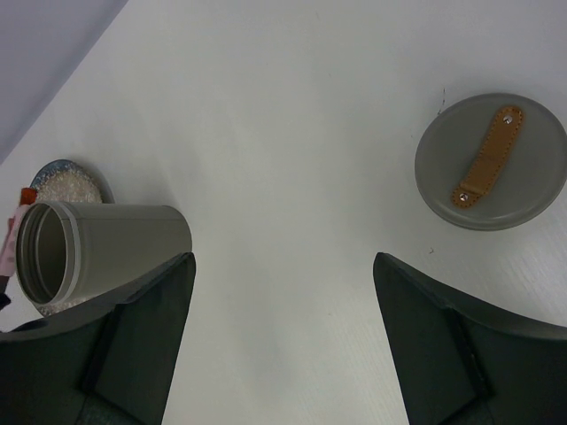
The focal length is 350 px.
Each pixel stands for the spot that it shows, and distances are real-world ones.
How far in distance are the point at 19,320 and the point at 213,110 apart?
0.60 metres

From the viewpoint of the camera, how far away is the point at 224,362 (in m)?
0.42

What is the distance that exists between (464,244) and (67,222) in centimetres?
35.8

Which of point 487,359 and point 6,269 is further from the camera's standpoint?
point 6,269

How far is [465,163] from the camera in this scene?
0.890 ft

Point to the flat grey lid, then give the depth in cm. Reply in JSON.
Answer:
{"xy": [492, 161], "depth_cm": 25.6}

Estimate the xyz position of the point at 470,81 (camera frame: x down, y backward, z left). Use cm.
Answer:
(-11.4, -29.0, -15.5)

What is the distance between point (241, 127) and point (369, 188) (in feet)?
0.56

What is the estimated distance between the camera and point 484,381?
0.07 meters

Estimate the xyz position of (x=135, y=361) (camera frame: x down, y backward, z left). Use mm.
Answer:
(39, -92, 41)

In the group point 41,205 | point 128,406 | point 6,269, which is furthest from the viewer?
point 6,269

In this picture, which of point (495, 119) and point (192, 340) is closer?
point (495, 119)

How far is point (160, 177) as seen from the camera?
18.80 inches

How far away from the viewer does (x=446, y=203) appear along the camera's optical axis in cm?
27.9

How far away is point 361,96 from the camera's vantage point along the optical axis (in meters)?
0.34

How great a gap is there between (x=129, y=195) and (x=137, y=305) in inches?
18.16

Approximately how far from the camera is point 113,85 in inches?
20.95

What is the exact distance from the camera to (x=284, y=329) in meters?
0.38
